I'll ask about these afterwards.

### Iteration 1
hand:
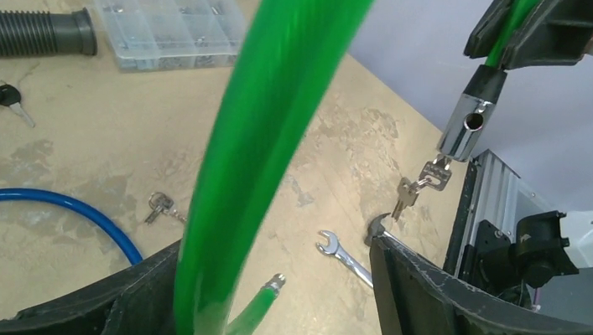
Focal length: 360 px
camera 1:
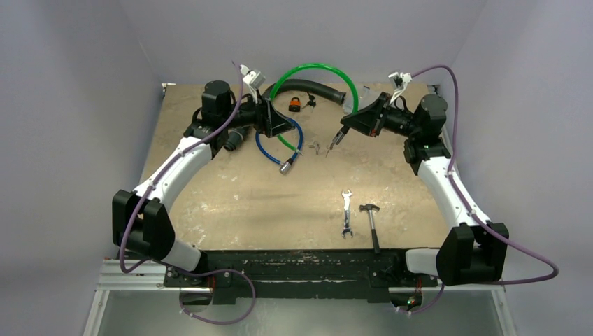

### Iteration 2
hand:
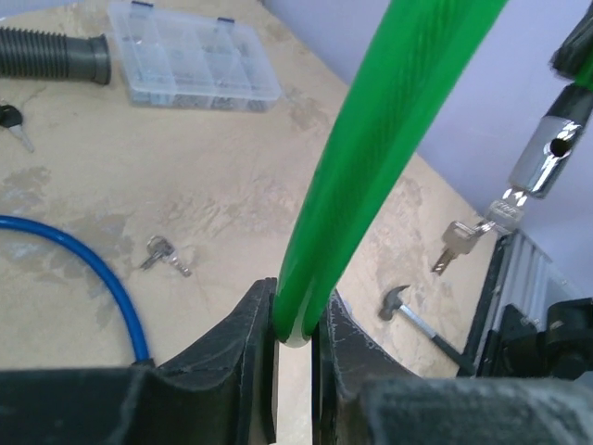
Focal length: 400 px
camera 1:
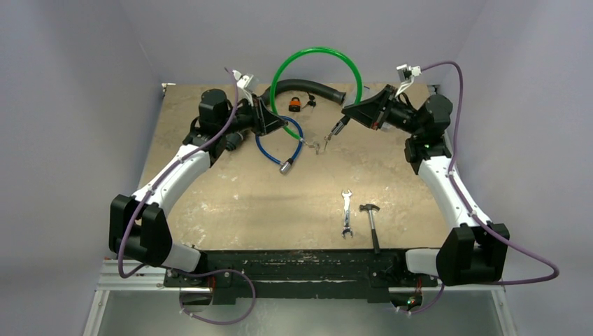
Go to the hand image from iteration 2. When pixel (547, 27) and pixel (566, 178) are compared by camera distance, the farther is pixel (566, 178).
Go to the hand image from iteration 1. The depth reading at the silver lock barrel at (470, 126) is 0.22 m.
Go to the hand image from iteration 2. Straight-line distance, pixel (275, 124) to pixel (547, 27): 0.43 m.
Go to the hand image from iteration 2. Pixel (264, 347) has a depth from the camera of 0.09 m.
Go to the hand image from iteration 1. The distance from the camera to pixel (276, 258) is 0.45 m.
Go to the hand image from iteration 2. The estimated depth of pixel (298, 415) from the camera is 0.41 m.
